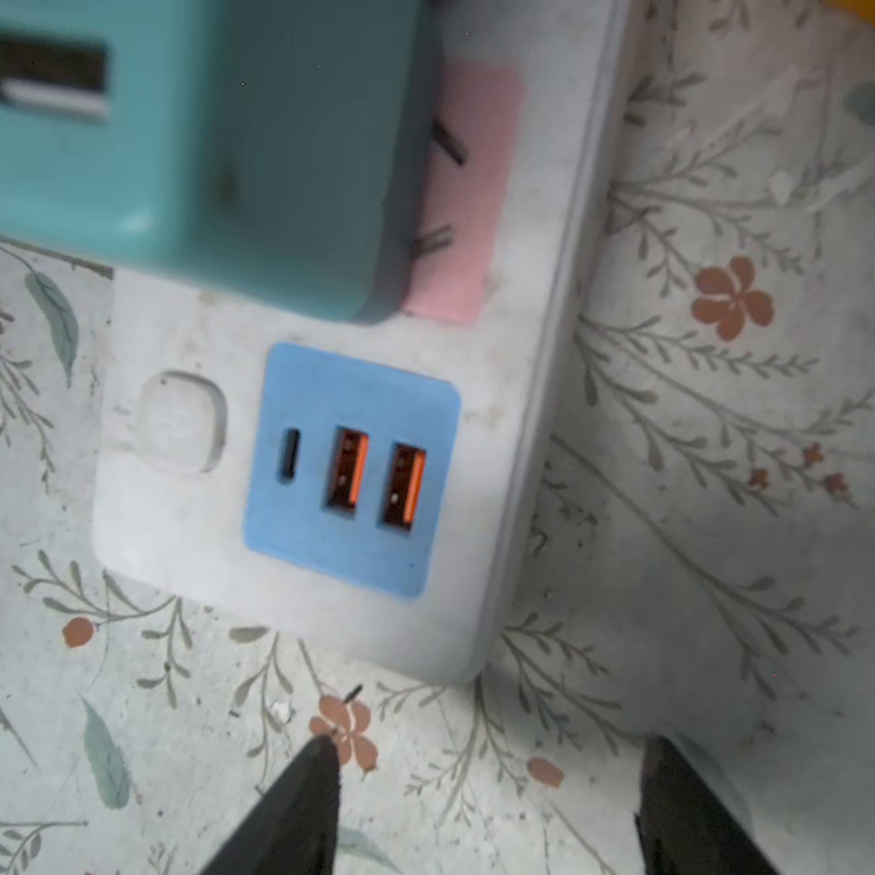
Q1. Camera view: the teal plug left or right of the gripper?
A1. Left

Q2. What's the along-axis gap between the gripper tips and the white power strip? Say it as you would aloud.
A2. One inch

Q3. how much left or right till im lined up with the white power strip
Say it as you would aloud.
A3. Two inches to the left

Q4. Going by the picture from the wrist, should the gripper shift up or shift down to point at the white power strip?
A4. Up

